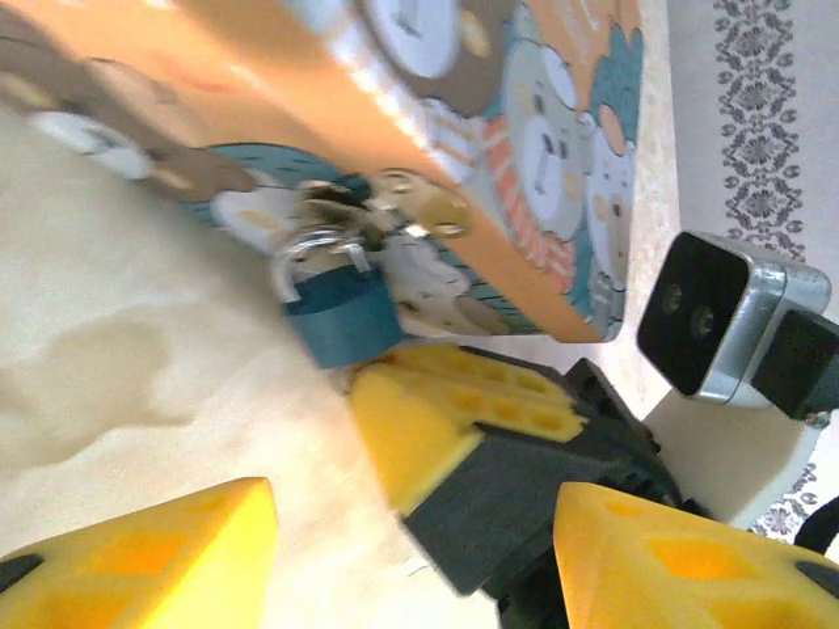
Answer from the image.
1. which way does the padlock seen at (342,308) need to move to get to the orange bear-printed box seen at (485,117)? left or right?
Right
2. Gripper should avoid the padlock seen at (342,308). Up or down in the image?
Down
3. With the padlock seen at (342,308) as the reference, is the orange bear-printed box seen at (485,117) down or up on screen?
Up
